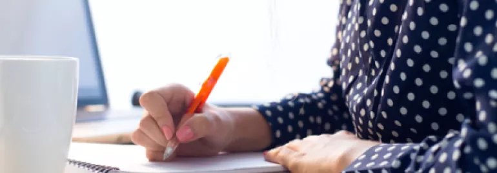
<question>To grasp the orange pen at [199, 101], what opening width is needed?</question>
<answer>1.1 centimetres</answer>
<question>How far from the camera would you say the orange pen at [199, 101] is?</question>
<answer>82.9 centimetres</answer>
